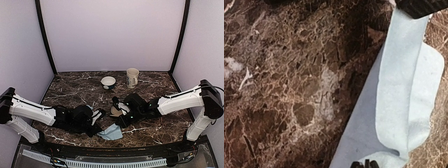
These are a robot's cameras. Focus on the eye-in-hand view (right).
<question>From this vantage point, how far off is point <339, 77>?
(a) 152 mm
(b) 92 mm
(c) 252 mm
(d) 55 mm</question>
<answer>(a) 152 mm</answer>
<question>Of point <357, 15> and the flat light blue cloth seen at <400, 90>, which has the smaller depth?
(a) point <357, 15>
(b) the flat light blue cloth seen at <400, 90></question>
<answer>(b) the flat light blue cloth seen at <400, 90></answer>
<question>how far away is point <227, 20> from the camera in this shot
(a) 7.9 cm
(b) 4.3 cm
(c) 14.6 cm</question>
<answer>(c) 14.6 cm</answer>
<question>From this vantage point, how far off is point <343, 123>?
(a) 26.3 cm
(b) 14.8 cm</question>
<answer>(b) 14.8 cm</answer>
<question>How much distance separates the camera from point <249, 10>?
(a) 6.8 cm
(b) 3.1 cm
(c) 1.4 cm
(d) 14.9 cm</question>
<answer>(d) 14.9 cm</answer>
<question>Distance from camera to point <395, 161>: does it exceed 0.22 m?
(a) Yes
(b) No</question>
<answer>(b) No</answer>
